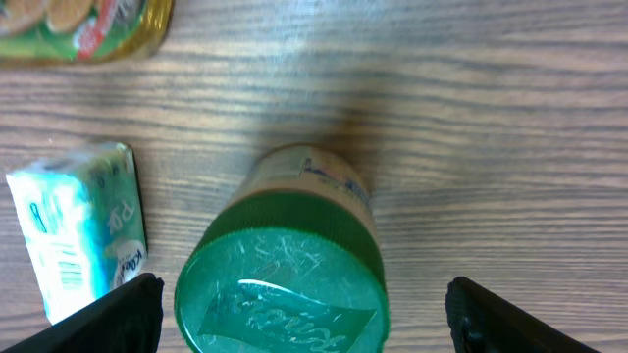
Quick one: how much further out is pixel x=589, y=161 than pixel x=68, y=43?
Pixel x=589, y=161 sits deeper in the scene than pixel x=68, y=43, by 5.2 centimeters.
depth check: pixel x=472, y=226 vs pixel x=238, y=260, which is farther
Of pixel x=472, y=226 and pixel x=238, y=260, the camera is farther from pixel x=472, y=226.
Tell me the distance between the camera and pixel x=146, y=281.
The depth of pixel x=146, y=281 is 8.4 centimeters.
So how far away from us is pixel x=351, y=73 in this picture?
Looking through the camera, pixel x=351, y=73 is about 14.9 centimeters away.
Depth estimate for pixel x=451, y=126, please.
The picture puts pixel x=451, y=126 at a depth of 15.4 centimeters.
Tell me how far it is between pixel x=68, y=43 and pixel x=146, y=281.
The real-world distance between pixel x=68, y=43 and pixel x=146, y=281 is approximately 8.2 centimeters.
